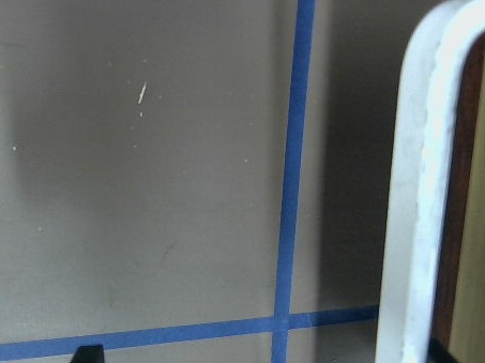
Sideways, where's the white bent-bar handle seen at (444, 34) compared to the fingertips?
right by 0.051 meters
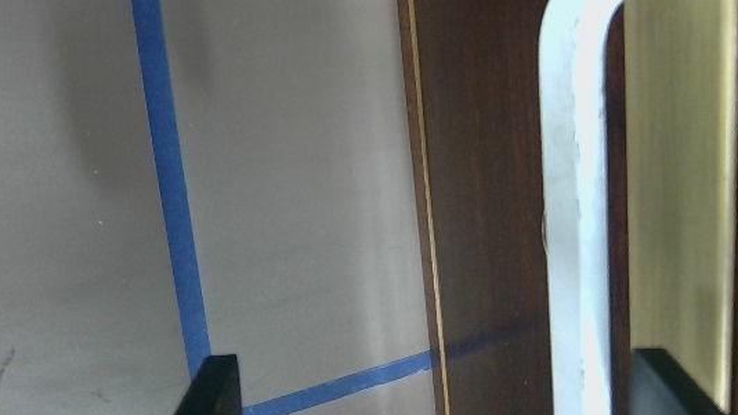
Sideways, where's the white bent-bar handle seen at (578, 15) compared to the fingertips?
right by 0.026 meters
